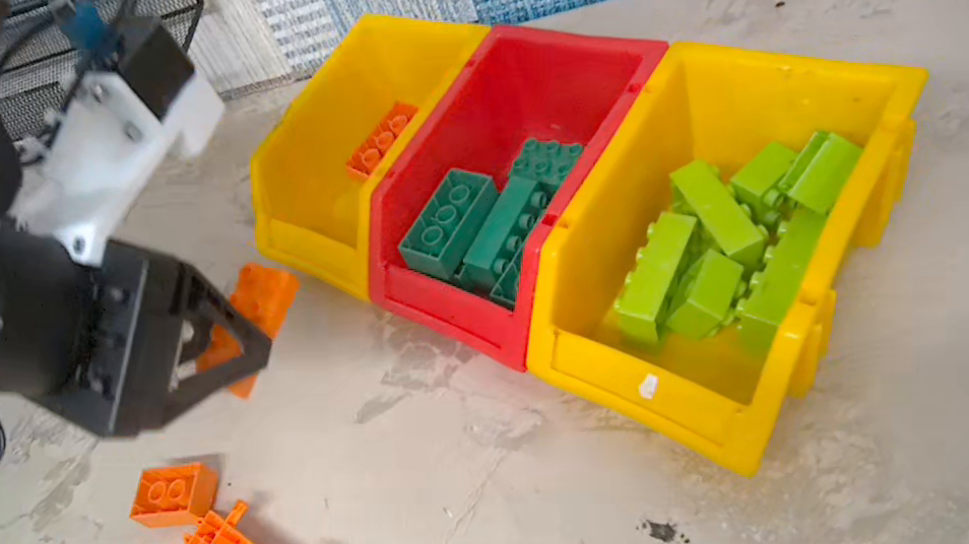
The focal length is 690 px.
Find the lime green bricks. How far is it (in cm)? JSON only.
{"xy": [726, 235], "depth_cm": 35.0}
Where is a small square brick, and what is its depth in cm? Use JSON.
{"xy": [173, 490], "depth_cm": 43.9}
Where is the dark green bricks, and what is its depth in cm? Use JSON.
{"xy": [464, 231], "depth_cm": 41.0}
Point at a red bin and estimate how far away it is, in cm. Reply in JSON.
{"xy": [505, 72], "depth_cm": 44.9}
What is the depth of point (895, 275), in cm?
34.3
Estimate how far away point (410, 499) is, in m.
0.39
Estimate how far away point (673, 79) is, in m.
0.36
